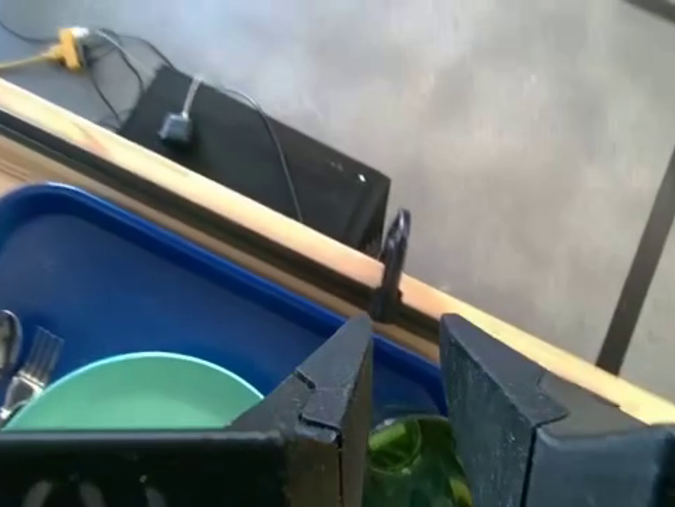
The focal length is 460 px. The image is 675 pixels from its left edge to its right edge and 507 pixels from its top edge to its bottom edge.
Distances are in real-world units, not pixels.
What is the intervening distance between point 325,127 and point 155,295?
1030 millimetres

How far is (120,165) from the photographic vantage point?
41.0cm

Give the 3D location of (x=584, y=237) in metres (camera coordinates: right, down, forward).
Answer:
(0.723, -0.047, 1.288)

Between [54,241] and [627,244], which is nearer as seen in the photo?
[54,241]

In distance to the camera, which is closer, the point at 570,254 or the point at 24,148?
the point at 24,148

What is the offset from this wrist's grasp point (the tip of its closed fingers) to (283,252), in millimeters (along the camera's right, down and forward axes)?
(-63, -19, 289)

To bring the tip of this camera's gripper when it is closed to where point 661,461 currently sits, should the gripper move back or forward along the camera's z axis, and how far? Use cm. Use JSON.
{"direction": "back", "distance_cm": 7.1}

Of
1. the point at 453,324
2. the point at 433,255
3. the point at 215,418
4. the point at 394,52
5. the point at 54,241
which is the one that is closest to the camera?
the point at 453,324

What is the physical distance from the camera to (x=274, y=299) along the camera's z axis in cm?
38.9

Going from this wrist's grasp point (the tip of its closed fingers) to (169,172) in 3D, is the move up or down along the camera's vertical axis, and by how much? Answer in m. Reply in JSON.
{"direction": "up", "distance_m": 0.091}

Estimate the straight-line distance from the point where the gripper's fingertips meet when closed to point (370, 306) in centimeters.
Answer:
27.8

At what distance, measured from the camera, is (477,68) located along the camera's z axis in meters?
1.378

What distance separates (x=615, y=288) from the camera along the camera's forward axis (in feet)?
4.146

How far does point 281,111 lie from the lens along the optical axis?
1350 millimetres

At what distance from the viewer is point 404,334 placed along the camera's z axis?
0.398 meters

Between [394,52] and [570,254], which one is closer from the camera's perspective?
[570,254]

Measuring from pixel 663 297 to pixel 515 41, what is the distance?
89.3 centimetres

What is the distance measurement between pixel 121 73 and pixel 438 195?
98.5cm

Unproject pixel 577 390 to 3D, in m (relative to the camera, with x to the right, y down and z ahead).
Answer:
(0.036, 0.021, 0.067)

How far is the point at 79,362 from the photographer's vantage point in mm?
395

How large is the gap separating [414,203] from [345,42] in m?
0.542

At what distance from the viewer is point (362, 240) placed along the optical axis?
0.781 meters

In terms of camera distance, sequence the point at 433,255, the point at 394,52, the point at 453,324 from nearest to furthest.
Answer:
the point at 453,324
the point at 433,255
the point at 394,52

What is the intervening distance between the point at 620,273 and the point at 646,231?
0.157 m

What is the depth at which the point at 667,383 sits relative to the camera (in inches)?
48.05

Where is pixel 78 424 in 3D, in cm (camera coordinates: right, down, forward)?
(-20.7, 13.7, 37.6)

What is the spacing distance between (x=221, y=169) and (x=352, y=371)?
0.762m
